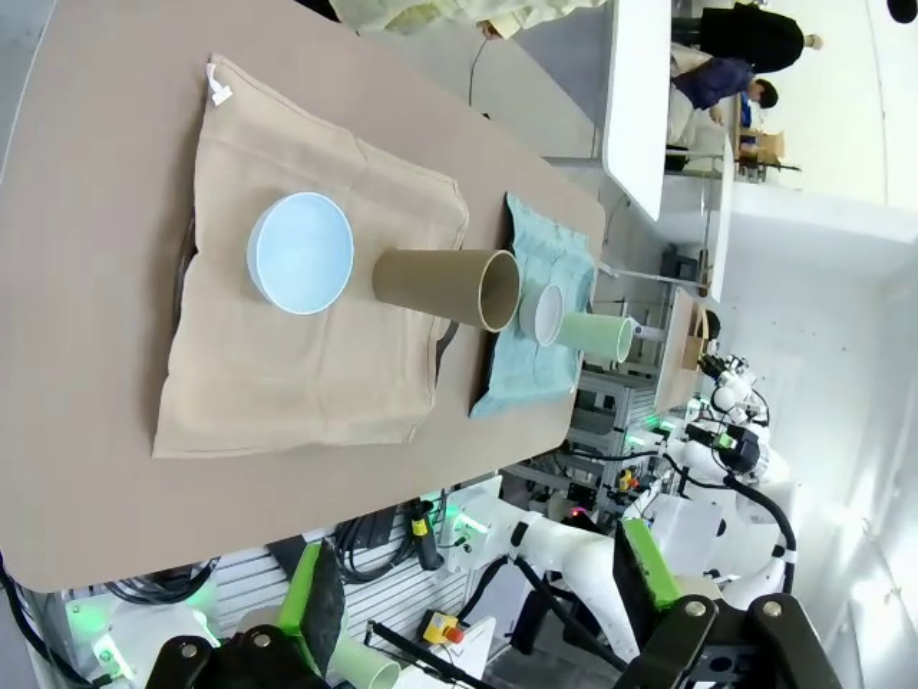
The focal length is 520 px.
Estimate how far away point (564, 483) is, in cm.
261.9
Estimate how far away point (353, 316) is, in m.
0.601
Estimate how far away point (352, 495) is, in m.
0.671
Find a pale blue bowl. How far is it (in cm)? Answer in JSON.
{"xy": [301, 243], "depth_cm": 46.3}
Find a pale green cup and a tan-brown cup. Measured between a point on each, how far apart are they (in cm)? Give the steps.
Pale green cup: at (604, 336), depth ~ 95.3 cm
Tan-brown cup: at (469, 286), depth ~ 51.6 cm
Offset across the image ~ 26.6 cm
Depth offset = 95.3 - 51.6 = 43.7 cm
Distance = sqrt(offset across the image**2 + depth offset**2) = sqrt(26.6**2 + 43.7**2) = 51.2 cm
